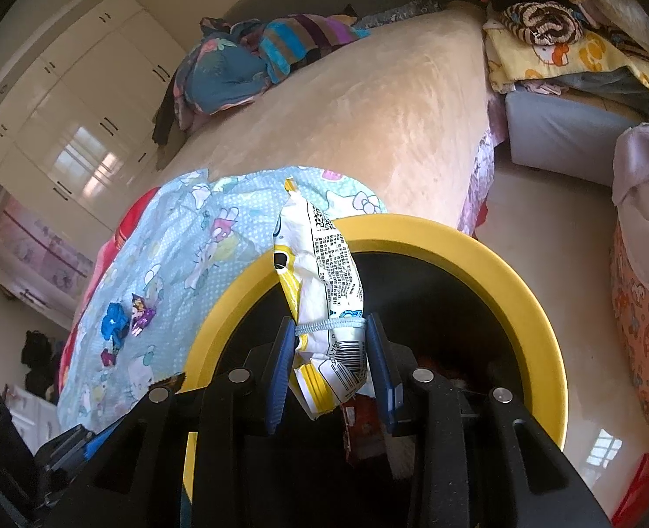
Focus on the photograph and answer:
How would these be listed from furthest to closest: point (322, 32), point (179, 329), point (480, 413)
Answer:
point (322, 32), point (179, 329), point (480, 413)

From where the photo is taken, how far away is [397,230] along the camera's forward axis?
0.168 metres

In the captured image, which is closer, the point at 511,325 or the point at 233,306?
the point at 511,325

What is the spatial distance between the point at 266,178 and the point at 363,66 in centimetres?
38.2

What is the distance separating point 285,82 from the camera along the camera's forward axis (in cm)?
78.1

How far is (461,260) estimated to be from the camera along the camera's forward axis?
0.440ft

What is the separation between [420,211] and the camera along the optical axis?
375 mm

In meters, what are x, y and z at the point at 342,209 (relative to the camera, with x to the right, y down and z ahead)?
(0.020, -0.061, 0.299)

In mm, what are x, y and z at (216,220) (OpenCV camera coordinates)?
(-141, -56, 328)

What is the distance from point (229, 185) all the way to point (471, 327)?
1.261 feet

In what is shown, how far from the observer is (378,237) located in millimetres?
176

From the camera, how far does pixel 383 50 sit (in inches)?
19.51

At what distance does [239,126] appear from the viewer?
0.733 meters

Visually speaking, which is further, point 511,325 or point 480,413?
point 511,325

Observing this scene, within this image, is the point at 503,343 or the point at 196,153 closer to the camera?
the point at 503,343

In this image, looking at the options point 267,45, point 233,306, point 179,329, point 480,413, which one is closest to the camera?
point 480,413

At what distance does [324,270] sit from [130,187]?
2988mm

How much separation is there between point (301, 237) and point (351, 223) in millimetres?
82

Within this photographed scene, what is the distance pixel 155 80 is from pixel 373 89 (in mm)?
2956

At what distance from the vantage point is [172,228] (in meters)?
0.416

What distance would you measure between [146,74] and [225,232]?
3.055 meters

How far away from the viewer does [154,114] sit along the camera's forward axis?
6.875 ft

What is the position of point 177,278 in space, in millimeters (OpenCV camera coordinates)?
(-207, 20, 340)
